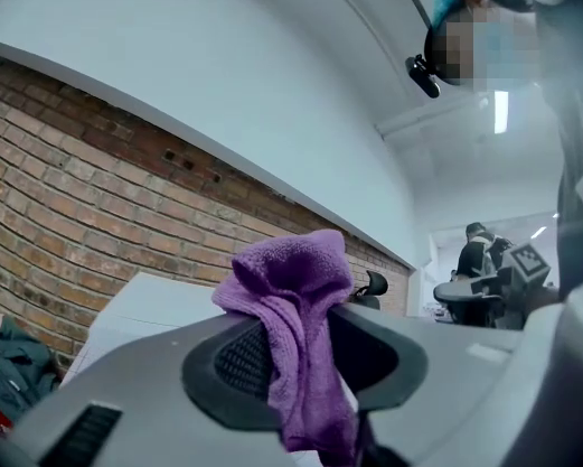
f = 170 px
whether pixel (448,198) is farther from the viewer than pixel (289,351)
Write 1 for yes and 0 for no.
1
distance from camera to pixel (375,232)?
1.21 m
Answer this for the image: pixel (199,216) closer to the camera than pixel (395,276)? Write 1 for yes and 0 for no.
1
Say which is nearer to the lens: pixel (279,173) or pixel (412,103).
pixel (279,173)
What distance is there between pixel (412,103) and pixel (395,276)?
2.11 m
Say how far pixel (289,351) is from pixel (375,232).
1.30 m
